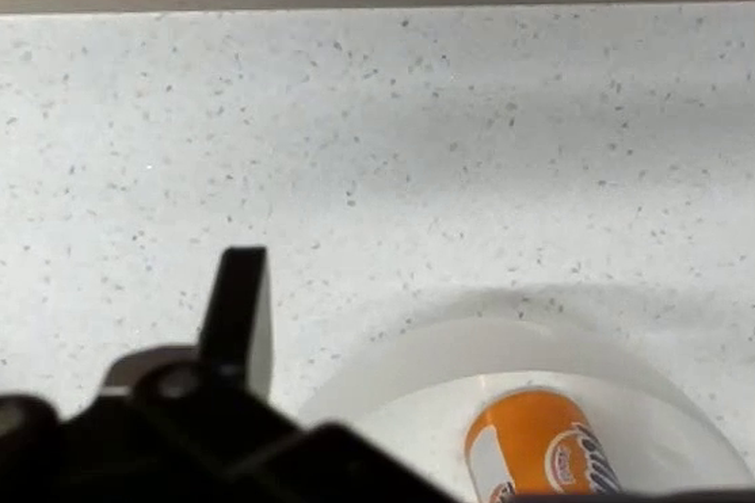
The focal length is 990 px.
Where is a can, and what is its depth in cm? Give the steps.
Location: (532, 446)
Endpoints: (465, 455), (597, 436)
Size in pixels = √((597 − 465)² + (455 − 436)²) = 133 px
True size ≈ 5.5 cm
Depth = focal length × true size / size in pixels = 990 × 5.5 / 133 = 40.9 cm
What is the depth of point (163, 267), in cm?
39.9
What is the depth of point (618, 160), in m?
0.39
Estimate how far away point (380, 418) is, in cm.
42.3
